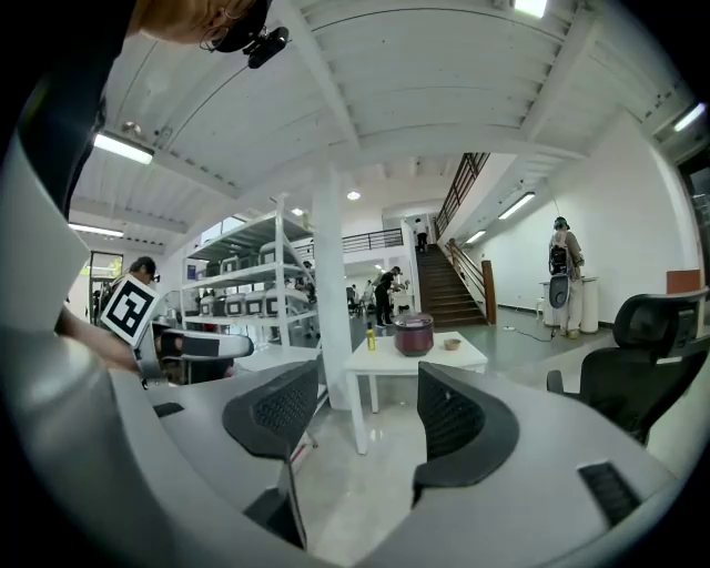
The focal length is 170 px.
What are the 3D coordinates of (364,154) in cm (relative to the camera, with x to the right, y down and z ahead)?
(0.8, -139.0, 156.3)

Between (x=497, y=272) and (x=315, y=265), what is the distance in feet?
17.228

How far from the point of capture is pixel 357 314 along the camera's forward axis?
20.286 ft

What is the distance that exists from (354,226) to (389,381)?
7.239 meters

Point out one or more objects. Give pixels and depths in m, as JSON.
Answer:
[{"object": "cooker", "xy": [414, 334], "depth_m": 0.874}]

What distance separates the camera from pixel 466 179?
3.216m

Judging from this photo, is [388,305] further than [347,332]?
Yes

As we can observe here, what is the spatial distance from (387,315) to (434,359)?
3.233 meters

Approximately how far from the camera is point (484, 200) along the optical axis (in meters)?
2.574

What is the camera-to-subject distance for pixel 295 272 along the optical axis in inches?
60.59

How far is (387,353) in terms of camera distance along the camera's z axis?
1.055m

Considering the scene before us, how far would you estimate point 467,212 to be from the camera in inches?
132.45

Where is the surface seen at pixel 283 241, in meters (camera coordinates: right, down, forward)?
(-0.632, -0.325, 1.224)

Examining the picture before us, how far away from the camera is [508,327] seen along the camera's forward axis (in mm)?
2366

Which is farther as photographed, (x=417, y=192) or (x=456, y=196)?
(x=417, y=192)

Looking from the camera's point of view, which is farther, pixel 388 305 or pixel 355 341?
pixel 388 305

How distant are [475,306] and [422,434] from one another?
322.2 centimetres

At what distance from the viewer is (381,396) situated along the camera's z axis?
1632 millimetres
